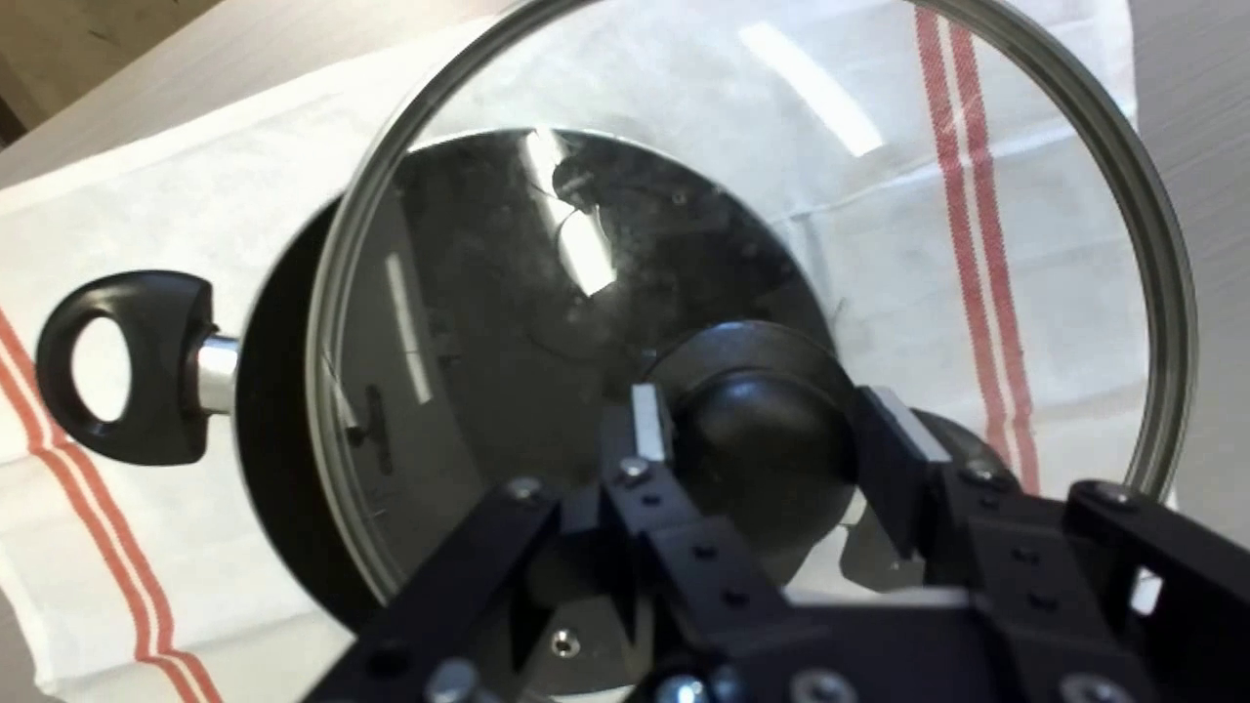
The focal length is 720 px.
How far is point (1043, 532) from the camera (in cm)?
10.2
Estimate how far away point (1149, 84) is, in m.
0.341
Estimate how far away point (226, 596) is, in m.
0.433
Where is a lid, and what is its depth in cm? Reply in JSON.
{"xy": [844, 172], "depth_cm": 35.6}
